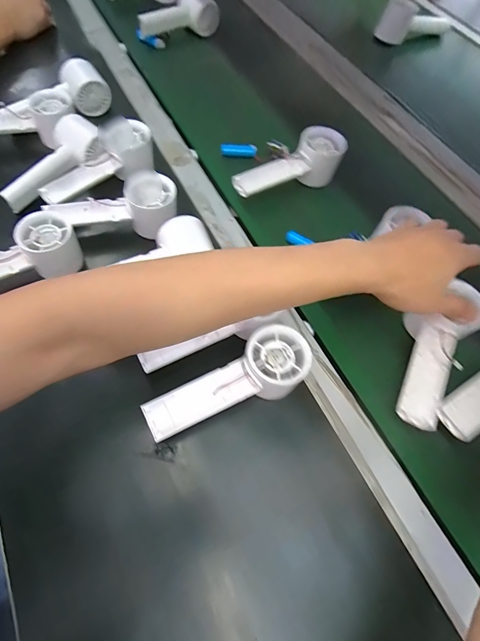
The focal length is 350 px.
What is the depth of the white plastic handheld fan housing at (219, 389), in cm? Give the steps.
Edges: (154, 441), (306, 341)
True size ≈ 17.4 cm
Apparent size = √((306 - 154)² + (441 - 341)²) = 182 px
Distance from the camera = focal length × true size / apparent size = 350 × 17.4 / 182 = 33.5 cm
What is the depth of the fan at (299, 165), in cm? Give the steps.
Edges: (242, 197), (339, 132)
True size ≈ 15.9 cm
Apparent size = √((339 - 242)² + (197 - 132)²) = 117 px
Distance from the camera = focal length × true size / apparent size = 350 × 15.9 / 117 = 47.6 cm
